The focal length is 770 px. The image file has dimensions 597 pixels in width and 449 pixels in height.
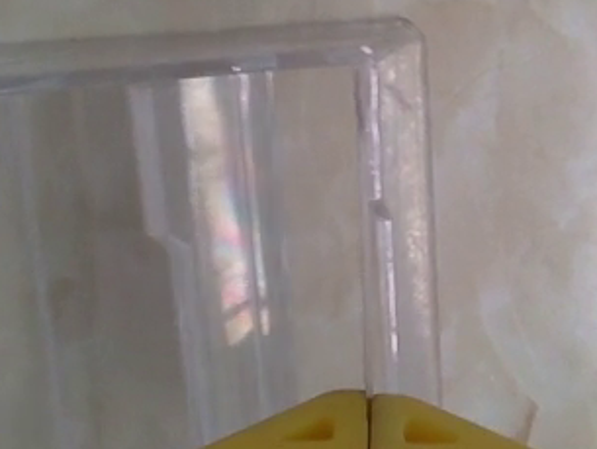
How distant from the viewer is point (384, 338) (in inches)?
6.84

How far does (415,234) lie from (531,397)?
0.050m

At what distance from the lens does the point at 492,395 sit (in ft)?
0.591

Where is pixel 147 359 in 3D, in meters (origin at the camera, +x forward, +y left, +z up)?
(0.171, 0.032, -0.028)

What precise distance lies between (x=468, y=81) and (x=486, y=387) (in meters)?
0.071

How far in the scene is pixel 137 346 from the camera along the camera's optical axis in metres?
0.170

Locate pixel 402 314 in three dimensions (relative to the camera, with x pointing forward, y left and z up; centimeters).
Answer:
(17.2, -2.3, -2.0)

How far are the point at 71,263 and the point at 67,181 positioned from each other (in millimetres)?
17

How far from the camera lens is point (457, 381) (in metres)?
0.178

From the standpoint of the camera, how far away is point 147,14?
152 millimetres

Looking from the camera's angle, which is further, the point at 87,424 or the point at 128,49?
the point at 87,424

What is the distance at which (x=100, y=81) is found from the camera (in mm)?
154

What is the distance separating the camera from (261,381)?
174 millimetres

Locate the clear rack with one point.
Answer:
(102, 265)

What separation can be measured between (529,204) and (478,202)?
1.2 cm

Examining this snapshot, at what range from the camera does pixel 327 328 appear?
172 millimetres
